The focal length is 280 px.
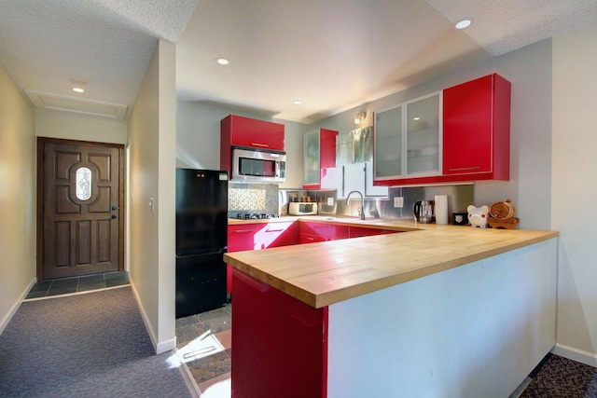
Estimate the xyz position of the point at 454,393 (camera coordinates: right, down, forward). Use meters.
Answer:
(0.63, 0.78, 1.12)

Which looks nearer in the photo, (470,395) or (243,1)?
(470,395)

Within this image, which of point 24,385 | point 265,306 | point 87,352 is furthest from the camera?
point 87,352

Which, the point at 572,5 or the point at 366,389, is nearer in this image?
the point at 366,389

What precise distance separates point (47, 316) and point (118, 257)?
5.18ft

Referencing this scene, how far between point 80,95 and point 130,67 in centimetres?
116

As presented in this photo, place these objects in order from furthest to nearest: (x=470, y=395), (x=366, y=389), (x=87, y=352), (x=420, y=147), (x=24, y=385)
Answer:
(x=420, y=147) → (x=87, y=352) → (x=24, y=385) → (x=470, y=395) → (x=366, y=389)

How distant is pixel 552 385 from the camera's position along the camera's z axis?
1.70m

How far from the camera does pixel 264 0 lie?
1675mm

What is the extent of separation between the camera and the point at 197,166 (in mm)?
3604

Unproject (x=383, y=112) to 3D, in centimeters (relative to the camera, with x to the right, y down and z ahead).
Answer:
(92, -93, 300)

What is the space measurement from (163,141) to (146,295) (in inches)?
54.3

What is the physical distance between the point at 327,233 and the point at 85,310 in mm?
2588

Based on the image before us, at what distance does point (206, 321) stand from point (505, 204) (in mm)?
2730

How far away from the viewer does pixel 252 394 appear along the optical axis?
41.1 inches

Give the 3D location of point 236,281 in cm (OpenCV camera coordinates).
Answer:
(-26, 34, 115)

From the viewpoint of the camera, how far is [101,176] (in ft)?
13.3

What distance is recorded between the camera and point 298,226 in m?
3.61

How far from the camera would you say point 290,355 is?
85cm

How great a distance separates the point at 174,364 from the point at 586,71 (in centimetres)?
346

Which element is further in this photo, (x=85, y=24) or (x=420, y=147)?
(x=420, y=147)

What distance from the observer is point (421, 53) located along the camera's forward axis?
2.30 metres

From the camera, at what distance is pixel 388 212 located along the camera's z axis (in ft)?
10.8
